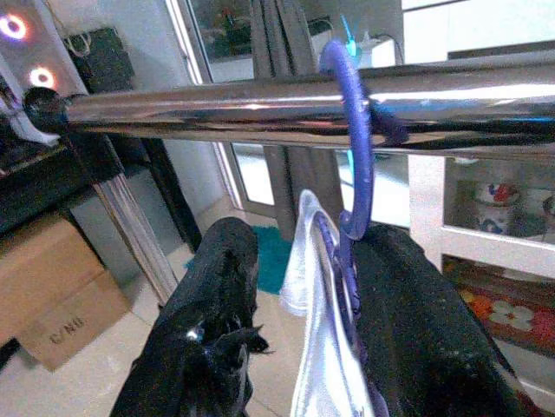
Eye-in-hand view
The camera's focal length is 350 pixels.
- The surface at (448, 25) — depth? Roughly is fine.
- Roughly 490 mm.
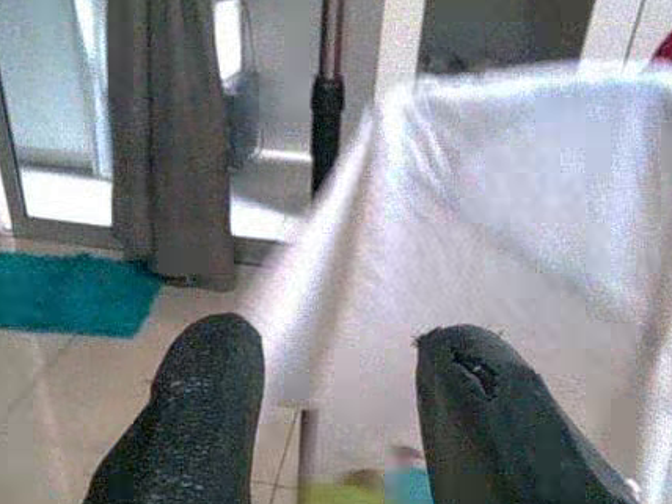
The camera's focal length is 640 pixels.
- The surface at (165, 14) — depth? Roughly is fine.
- Roughly 1285 mm.
